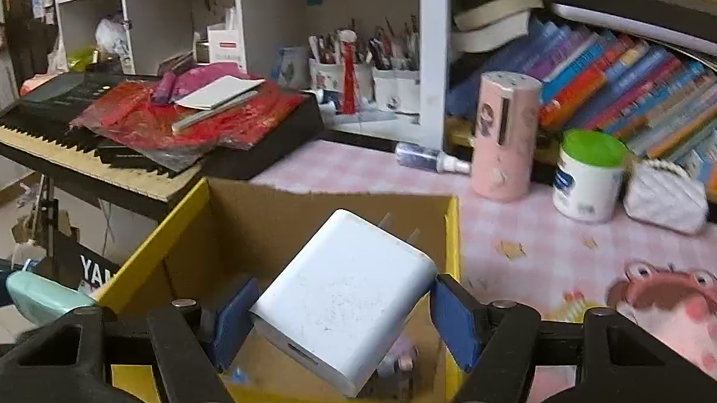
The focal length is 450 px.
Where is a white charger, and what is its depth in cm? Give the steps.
Location: (339, 304)
Endpoints: (293, 259), (398, 334)
Size in pixels = √((398 - 293)² + (334 - 259)²) = 129 px
Real size ≈ 3.8 cm
Distance from the camera = focal length × real size / size in pixels = 450 × 3.8 / 129 = 13.3 cm
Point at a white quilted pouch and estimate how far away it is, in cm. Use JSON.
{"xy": [662, 197], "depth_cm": 47.8}
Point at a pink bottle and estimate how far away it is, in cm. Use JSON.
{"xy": [506, 132], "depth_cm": 53.3}
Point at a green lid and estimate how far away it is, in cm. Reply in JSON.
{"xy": [592, 148], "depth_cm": 50.4}
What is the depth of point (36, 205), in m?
1.25
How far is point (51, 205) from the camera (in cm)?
114.6
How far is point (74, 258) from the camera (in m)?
1.12
